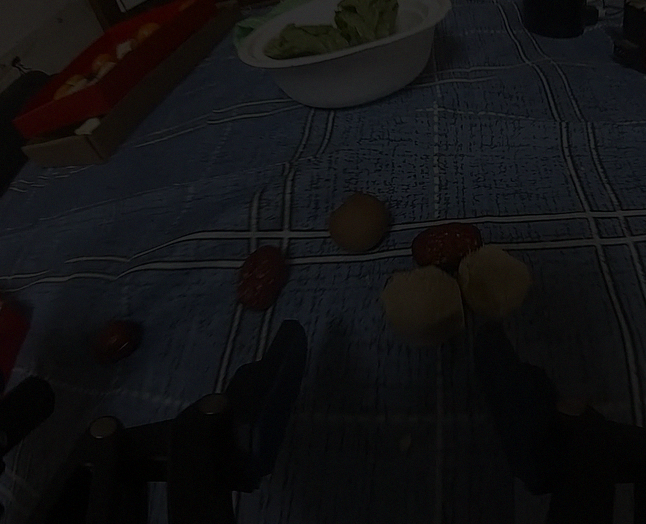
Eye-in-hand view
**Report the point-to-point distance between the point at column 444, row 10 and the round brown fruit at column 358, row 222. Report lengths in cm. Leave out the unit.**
15.4

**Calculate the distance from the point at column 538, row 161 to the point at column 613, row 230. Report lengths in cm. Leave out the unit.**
5.5

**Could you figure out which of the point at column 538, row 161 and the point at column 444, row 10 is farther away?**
point at column 444, row 10

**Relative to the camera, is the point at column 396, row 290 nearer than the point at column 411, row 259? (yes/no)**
yes

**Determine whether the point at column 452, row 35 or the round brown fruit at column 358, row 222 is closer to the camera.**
round brown fruit at column 358, row 222

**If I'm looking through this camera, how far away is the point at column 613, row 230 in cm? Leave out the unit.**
13.2

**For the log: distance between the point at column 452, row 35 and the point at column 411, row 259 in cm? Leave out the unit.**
23.5

